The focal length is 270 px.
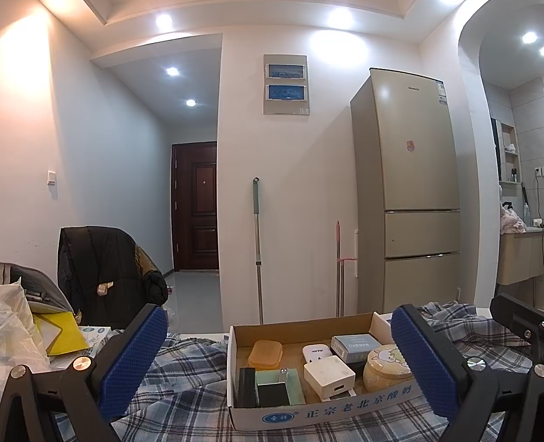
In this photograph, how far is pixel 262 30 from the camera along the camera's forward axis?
1.758 meters

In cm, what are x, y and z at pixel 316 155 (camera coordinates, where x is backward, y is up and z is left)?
(-178.6, 44.5, -30.3)

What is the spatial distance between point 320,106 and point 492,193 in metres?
1.371

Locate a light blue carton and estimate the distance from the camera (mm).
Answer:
(354,346), 320 mm

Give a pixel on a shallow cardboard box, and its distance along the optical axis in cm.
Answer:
[324,407], 22.0 cm

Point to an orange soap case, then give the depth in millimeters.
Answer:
(264,353), 348 millimeters

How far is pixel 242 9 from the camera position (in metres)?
1.550

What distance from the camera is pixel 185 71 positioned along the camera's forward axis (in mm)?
2453

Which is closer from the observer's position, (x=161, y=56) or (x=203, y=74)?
(x=161, y=56)

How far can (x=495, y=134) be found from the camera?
6.749 feet

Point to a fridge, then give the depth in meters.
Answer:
(407, 202), 1.307 meters

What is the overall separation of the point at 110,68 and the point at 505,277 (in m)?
4.010

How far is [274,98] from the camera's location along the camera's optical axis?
5.811ft

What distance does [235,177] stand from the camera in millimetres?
1775

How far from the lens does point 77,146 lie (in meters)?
1.783

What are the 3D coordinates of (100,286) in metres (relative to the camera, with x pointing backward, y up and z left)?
(-1.207, -0.345, 0.922)

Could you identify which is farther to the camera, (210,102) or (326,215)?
(210,102)

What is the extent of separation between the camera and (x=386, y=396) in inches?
9.04

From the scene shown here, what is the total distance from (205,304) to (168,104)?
268.7cm

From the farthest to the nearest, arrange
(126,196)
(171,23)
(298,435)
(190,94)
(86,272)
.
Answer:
(190,94) → (126,196) → (171,23) → (86,272) → (298,435)

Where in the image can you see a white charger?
(329,378)

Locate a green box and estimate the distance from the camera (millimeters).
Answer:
(295, 390), 277 millimeters

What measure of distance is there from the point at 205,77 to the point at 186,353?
9.744ft
